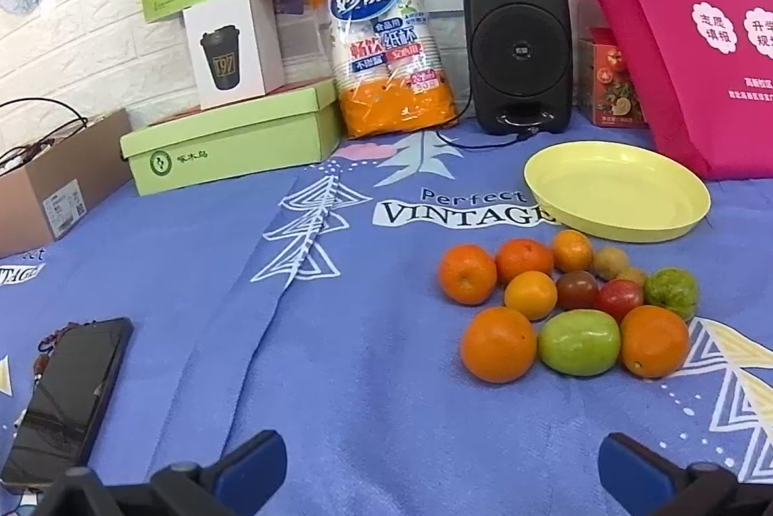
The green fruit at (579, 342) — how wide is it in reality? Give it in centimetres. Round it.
5 centimetres
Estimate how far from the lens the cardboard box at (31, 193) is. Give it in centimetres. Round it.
45 centimetres
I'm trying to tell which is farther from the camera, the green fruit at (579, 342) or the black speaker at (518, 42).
the black speaker
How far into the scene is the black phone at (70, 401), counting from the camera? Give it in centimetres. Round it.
27 centimetres
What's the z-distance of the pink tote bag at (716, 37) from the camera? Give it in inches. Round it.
17 inches
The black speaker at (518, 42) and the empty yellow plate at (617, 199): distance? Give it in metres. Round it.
0.23 metres
